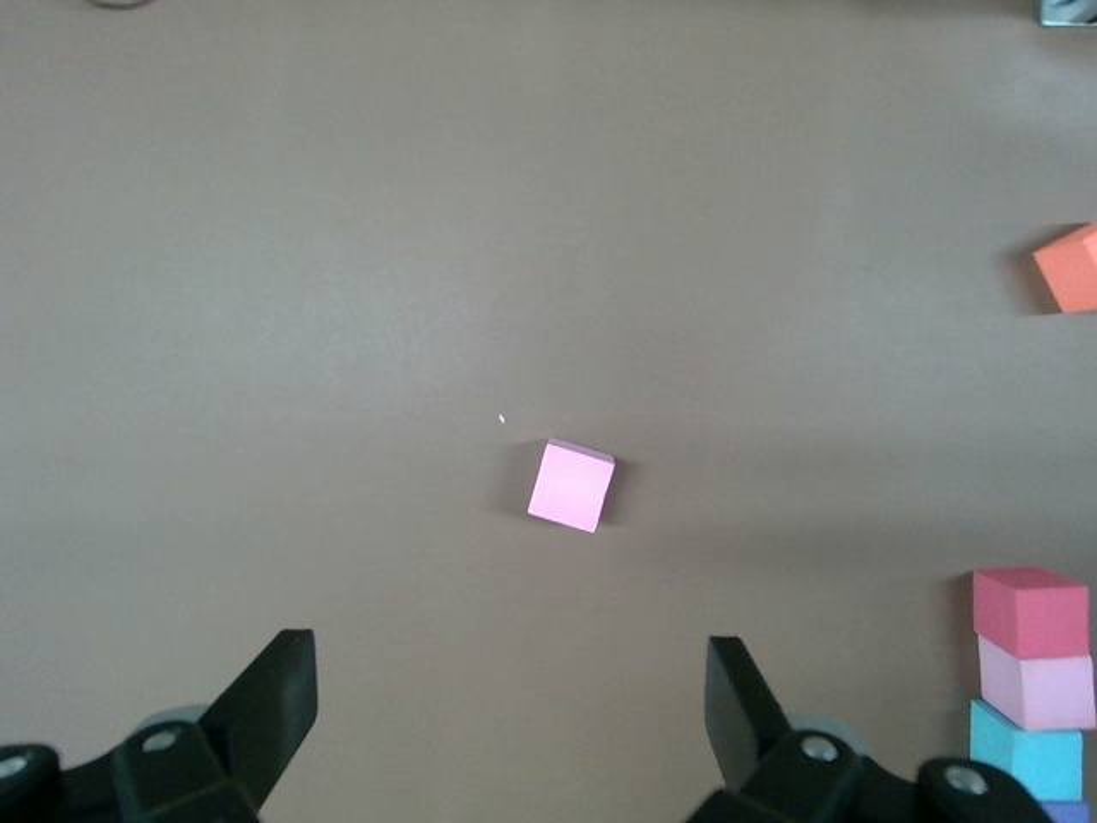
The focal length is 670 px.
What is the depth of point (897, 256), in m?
0.604
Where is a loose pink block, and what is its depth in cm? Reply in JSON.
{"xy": [573, 486], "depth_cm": 56.6}
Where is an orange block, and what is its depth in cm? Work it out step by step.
Pixel: (1070, 271)
Edges: (1064, 235), (1064, 312)
Size in pixels = 312 − 235 = 77 px
Physical size ≈ 7.0 cm
Depth = focal length × physical size ÷ size in pixels = 670 × 7.0 ÷ 77 = 60.9 cm
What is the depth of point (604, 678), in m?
0.635
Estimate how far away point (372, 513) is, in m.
0.633
